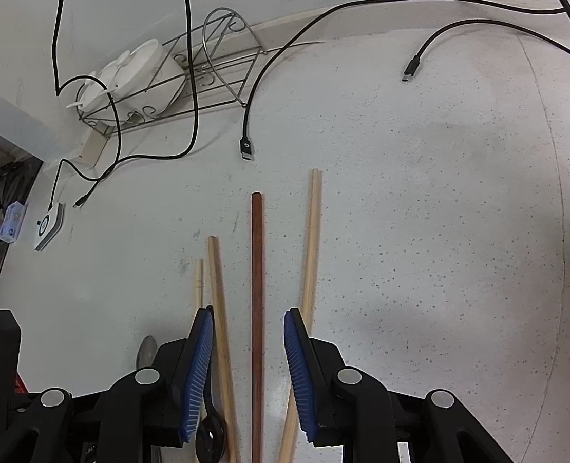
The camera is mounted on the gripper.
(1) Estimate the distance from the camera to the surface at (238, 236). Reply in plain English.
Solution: Roughly 26.0 cm.
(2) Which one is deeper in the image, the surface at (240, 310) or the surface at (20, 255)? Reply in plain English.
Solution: I think the surface at (20, 255).
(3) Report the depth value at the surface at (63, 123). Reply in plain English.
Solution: Close to 40.6 cm.
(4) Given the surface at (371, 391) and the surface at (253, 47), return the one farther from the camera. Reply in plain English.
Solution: The surface at (253, 47) is the farther one.
